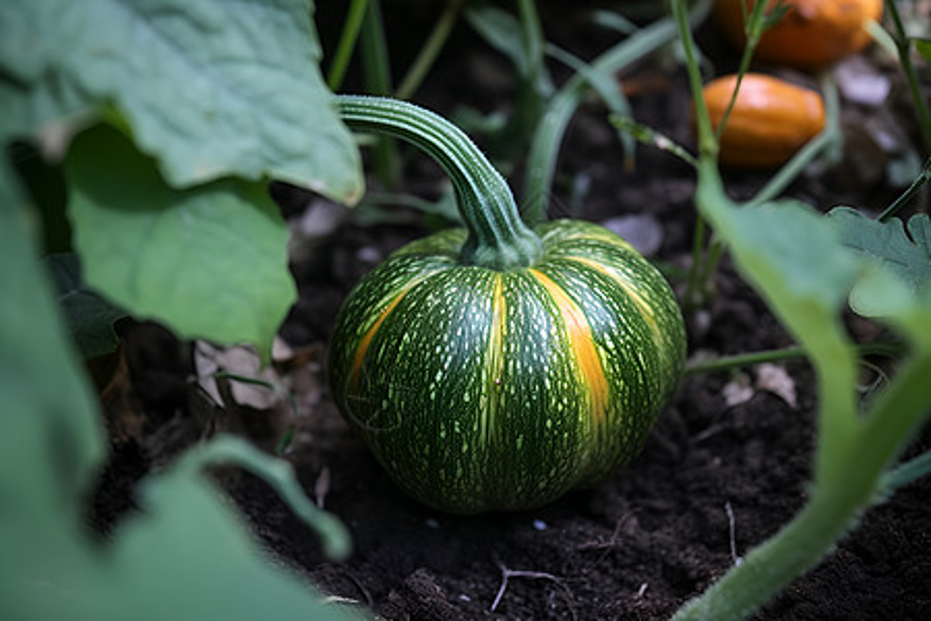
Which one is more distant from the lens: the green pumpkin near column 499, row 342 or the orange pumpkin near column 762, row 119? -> orange pumpkin
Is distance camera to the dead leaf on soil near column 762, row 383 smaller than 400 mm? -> No
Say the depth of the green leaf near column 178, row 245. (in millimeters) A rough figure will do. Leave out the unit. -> 495
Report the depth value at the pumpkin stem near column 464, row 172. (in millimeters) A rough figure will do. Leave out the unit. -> 609
